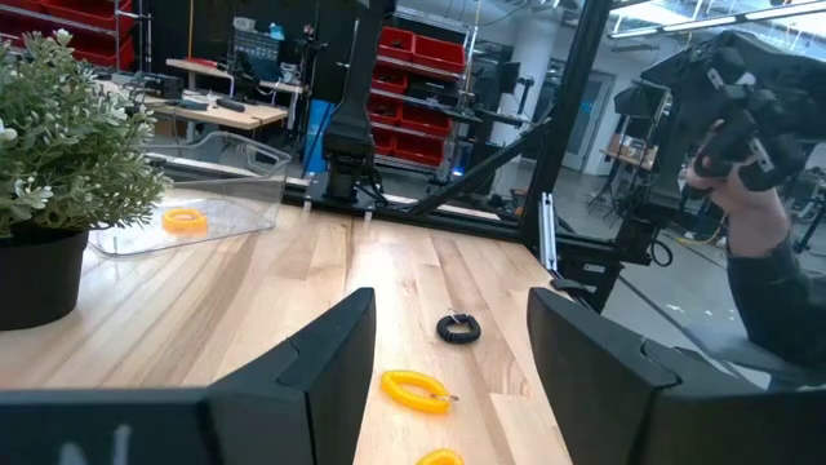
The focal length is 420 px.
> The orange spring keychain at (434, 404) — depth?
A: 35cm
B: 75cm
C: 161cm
A: 35cm
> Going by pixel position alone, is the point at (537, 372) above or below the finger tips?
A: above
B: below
B: below
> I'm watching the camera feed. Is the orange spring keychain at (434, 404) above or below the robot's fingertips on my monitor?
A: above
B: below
B: below
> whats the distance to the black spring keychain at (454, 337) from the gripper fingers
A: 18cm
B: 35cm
B: 35cm
